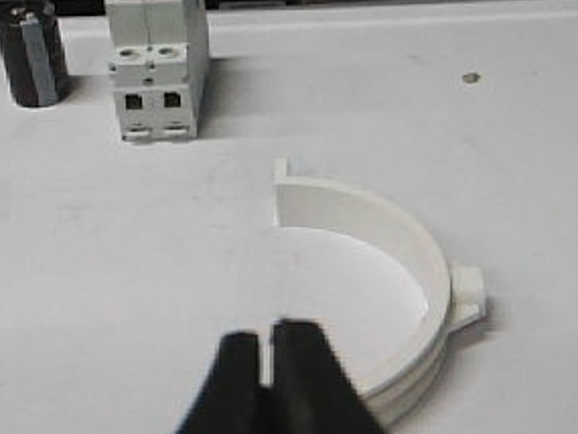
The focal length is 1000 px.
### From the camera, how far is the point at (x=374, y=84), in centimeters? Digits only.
48.7

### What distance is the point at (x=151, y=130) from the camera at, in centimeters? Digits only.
45.6

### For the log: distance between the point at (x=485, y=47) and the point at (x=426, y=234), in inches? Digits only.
7.1

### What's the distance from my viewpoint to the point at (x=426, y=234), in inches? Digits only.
14.3

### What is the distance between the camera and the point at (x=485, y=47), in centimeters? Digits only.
50.9

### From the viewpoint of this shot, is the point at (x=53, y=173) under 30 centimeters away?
No

